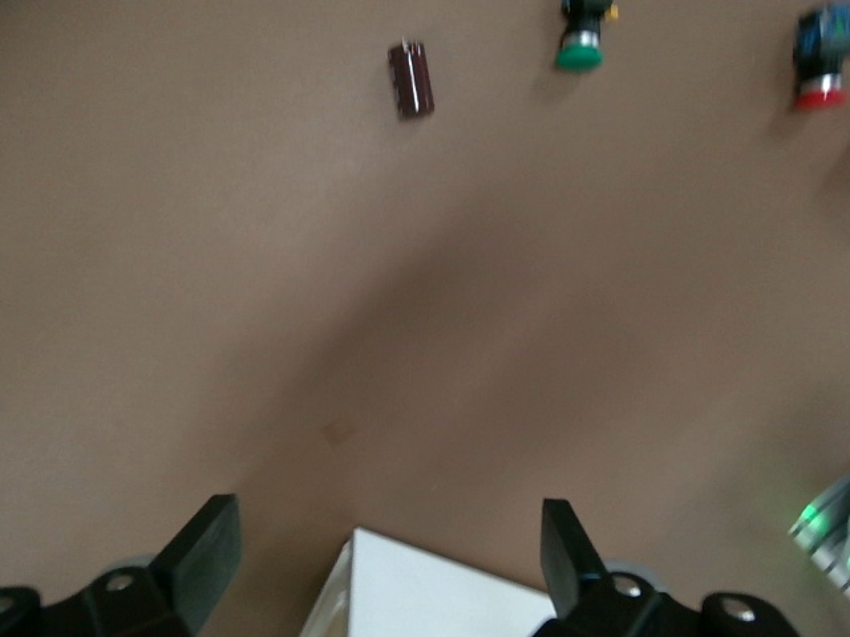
Measured along the approach axis, the fingertips are short of the dark maroon component by 26.5cm.
From the wrist cam's viewpoint, getting the tool on the dark maroon component means going up.
